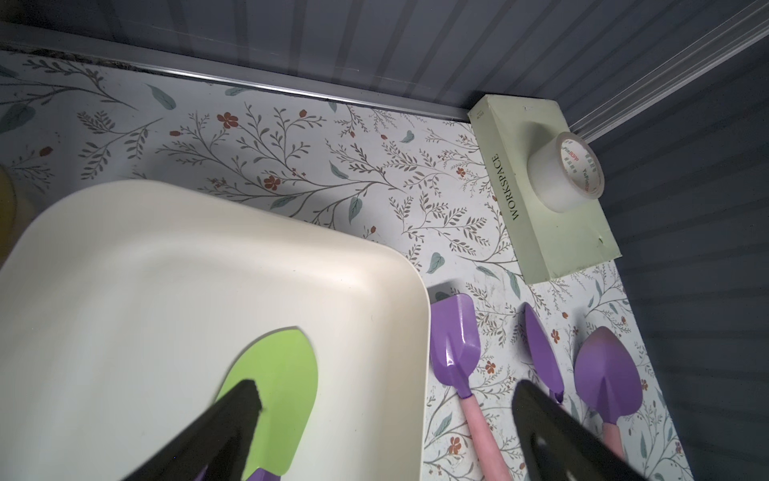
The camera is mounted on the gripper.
Does the right side of the frame lie nearer to the purple shovel blade at pixel (546, 364) than the left side does?
Answer: yes
To push the purple shovel blade at pixel (546, 364) toward the gripper, which side of it should your hand go on, left or right, as seen from the camera?
Answer: right
